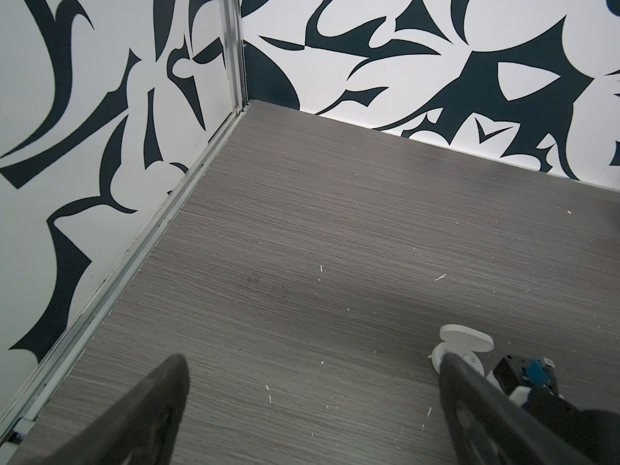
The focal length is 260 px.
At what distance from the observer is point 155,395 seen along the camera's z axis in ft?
0.259

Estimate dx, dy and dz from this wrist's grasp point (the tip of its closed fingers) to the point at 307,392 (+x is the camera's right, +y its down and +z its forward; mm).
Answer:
(-2, 125, 211)

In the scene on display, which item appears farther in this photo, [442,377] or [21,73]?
[21,73]

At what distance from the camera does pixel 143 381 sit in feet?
0.253

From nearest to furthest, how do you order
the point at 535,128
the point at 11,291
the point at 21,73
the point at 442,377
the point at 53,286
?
the point at 442,377 < the point at 21,73 < the point at 11,291 < the point at 53,286 < the point at 535,128

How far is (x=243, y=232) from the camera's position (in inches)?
16.41

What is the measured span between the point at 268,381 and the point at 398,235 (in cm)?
29.1

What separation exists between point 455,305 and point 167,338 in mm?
393

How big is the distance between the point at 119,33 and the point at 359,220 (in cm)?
41.6

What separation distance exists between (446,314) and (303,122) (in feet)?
1.531

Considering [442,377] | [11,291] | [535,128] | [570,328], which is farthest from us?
[535,128]

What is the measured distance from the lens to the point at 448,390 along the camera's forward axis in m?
0.090

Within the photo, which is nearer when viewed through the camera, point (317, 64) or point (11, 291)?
point (11, 291)

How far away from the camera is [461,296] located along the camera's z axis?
0.396m

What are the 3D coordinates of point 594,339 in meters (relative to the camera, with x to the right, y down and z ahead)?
(0.412, 0.145, 0.381)

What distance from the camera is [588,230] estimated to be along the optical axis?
1.653ft

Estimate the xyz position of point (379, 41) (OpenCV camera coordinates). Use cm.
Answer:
(14.2, -36.6, 51.5)

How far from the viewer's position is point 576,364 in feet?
1.176

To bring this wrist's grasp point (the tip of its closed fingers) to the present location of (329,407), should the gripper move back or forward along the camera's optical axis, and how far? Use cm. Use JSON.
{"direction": "forward", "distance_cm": 20.6}

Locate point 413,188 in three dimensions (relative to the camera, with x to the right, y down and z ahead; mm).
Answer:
(207, -83, 515)

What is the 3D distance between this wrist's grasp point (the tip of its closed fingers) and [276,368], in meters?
0.248

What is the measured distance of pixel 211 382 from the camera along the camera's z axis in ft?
0.994

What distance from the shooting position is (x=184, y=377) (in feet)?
0.318

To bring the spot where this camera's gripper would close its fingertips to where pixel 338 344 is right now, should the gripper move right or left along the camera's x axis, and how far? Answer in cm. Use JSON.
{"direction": "right", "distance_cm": 3.8}

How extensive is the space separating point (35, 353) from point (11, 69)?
0.299 m

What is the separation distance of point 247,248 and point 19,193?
250 millimetres
